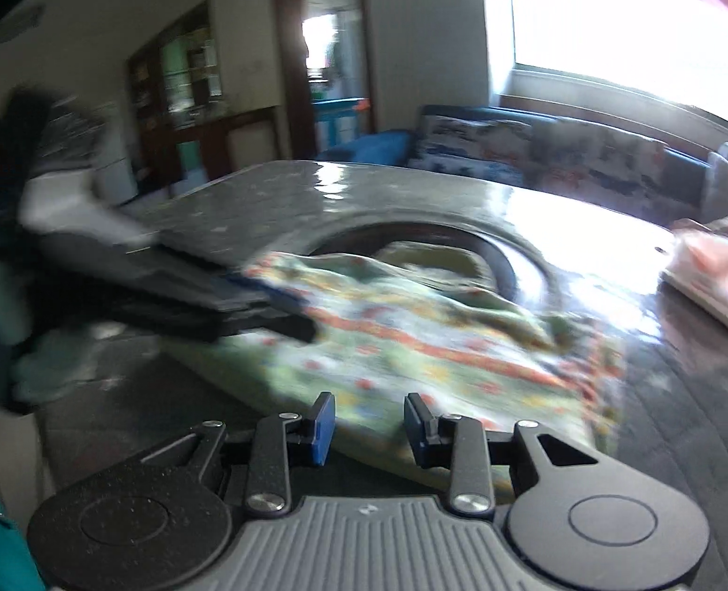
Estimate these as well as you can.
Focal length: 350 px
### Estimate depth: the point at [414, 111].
Depth: 1.97m.

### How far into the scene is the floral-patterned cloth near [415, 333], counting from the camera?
Approximately 0.23m.

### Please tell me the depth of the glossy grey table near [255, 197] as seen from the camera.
Close to 0.59m.

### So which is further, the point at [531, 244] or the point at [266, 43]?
My answer is the point at [266, 43].

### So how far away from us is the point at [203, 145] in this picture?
Around 2.66m.

